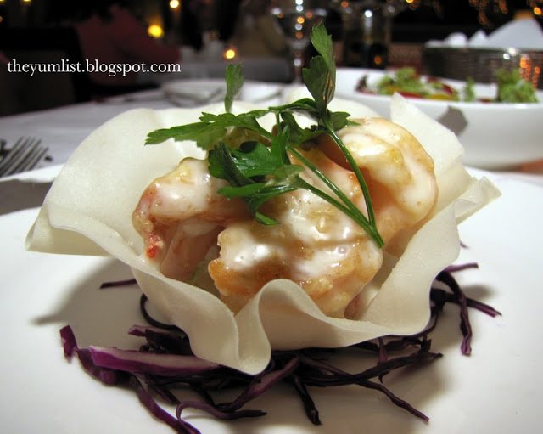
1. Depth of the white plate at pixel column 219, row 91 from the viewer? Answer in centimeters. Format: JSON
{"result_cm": 64.4}
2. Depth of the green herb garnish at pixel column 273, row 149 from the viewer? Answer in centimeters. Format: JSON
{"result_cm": 22.1}
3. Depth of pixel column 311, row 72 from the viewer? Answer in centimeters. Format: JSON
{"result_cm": 23.0}
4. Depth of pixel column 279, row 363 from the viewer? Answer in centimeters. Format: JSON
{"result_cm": 22.0}
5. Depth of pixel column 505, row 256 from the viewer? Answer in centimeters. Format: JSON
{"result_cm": 27.9}
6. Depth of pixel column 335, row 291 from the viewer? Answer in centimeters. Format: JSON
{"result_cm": 21.6}
